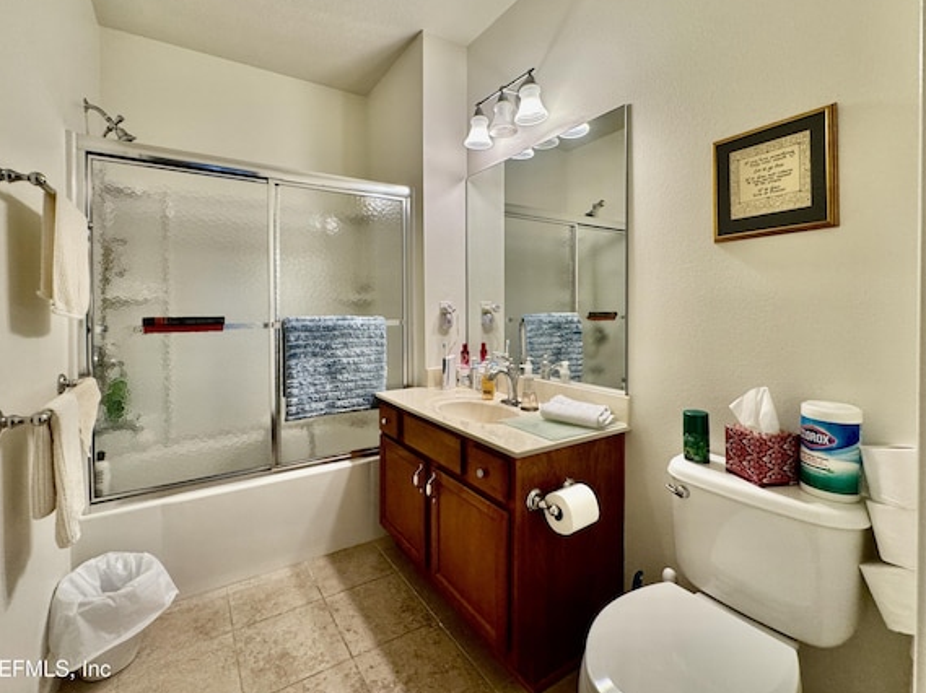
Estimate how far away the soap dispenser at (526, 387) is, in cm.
175.1
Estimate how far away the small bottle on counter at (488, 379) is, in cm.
192.5
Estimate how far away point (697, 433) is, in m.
1.184
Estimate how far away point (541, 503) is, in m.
1.232
